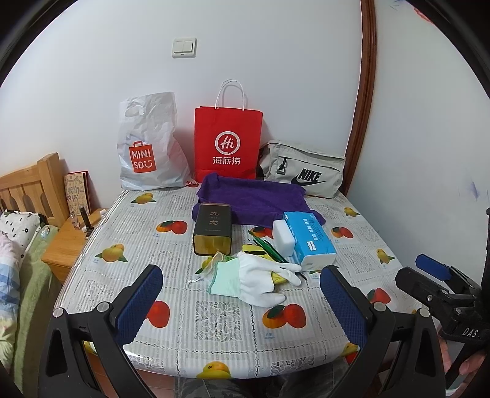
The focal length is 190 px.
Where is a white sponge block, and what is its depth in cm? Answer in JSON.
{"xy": [284, 242], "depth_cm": 40.5}
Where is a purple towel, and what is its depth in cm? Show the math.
Position in the image: (257, 202)
Endpoints: (198, 196), (308, 206)
Size in pixels = √((308 - 198)² + (206 - 196)²) = 110 px
Real size ≈ 34.3 cm
Distance = focal length · real size / size in pixels = 190 · 34.3 / 110 = 59.2 cm
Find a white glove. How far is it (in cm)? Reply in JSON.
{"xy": [245, 278], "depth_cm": 30.8}
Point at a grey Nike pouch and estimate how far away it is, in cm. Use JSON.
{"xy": [286, 162], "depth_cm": 65.9}
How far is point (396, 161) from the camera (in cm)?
55.5
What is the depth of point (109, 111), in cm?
54.7
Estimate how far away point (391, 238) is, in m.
0.60
